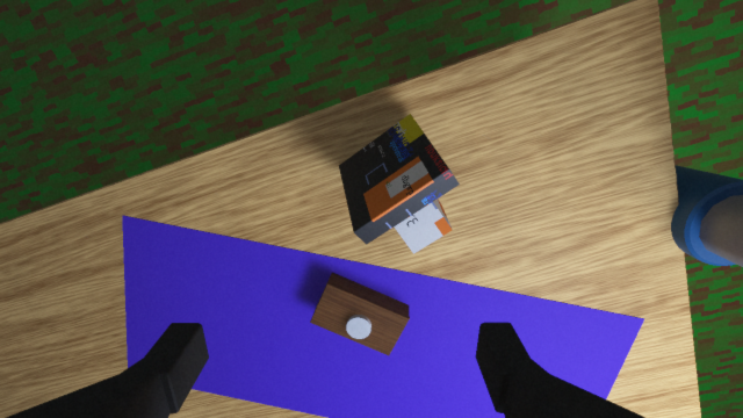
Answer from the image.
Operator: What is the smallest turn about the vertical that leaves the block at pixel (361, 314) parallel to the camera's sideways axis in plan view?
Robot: 24°.
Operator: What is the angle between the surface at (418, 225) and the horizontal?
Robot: 0°.
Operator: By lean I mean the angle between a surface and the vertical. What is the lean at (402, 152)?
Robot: 26°.
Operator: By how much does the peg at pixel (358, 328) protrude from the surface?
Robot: 0.006 meters.
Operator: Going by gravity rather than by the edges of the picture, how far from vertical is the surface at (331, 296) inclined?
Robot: 90°.
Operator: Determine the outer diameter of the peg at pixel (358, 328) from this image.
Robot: 0.028 meters.
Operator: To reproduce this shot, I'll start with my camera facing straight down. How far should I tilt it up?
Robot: 17°.
